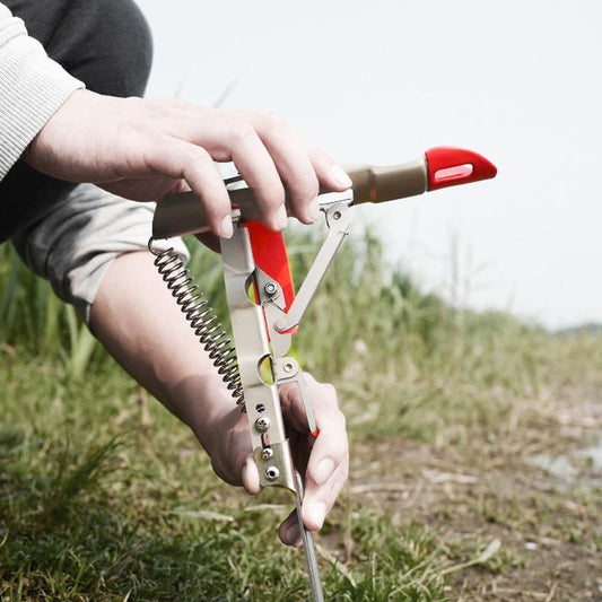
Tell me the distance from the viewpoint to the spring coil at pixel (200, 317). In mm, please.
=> The camera is 653 mm from the spring coil at pixel (200, 317).
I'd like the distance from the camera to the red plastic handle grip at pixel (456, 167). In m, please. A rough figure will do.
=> I'd say 0.61 m.
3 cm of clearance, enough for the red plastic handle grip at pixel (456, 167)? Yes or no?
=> Yes
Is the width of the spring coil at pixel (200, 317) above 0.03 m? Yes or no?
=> No
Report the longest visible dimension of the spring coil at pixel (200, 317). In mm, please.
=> Best guess, 99 mm.
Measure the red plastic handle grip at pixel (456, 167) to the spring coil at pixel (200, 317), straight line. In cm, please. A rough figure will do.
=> Just about 15 cm.
